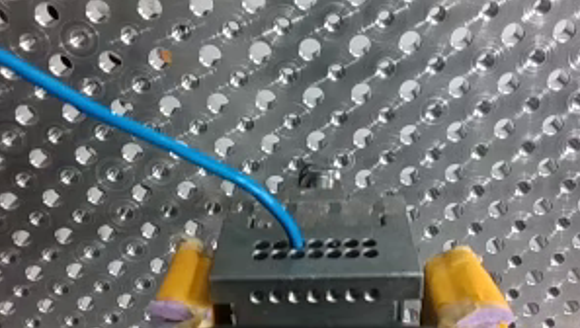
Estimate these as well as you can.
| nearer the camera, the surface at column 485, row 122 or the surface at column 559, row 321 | The surface at column 485, row 122. |
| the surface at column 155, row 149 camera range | 10.2in. |
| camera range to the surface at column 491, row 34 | 9.1in. |
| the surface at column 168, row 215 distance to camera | 10.7in. |
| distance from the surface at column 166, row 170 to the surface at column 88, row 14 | 2.8in. |
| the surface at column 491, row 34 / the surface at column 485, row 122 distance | 1.5in. |
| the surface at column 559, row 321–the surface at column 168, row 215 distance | 8.0in. |
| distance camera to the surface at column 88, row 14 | 9.2in. |
